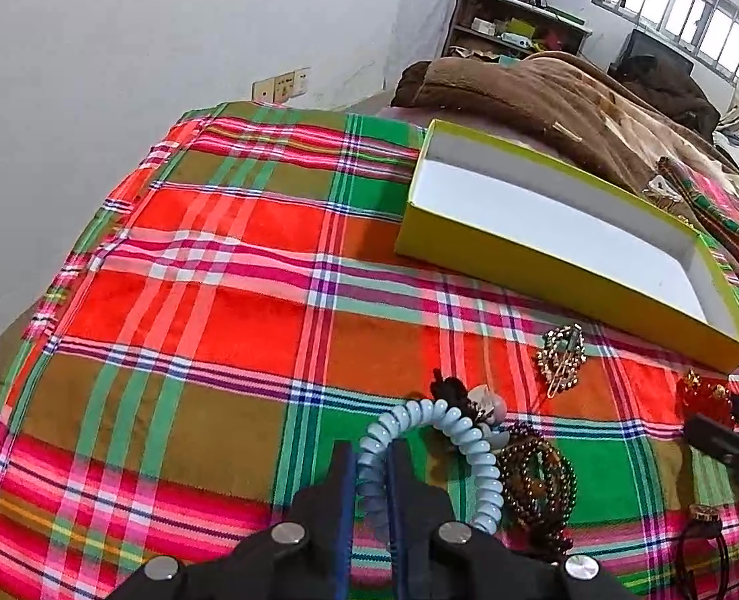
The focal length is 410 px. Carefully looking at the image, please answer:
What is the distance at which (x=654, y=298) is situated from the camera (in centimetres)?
20.2

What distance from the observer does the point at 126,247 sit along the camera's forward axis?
0.658 feet

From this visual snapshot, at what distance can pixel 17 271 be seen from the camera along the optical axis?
1.892 feet

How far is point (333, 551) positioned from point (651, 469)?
0.586 ft

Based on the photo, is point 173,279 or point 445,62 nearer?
point 173,279

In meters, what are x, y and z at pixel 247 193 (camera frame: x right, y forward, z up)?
(-0.077, 0.250, 0.069)

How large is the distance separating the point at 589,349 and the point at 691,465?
9.4 cm

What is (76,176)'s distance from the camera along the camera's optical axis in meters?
0.635

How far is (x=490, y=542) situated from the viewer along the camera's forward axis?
7.1 centimetres

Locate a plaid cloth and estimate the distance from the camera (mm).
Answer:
(214, 314), 181 mm

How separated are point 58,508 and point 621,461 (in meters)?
0.247

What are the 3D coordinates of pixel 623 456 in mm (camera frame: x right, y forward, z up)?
(126, 166, -74)

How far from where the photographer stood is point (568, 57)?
1357 millimetres

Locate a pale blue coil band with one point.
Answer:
(443, 421)

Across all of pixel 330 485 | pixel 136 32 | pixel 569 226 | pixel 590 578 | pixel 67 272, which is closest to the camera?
pixel 590 578

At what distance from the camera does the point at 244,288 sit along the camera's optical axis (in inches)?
7.64

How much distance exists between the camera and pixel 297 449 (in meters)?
0.146

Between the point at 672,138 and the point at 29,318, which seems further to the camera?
the point at 672,138

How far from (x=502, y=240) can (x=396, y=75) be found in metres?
1.791
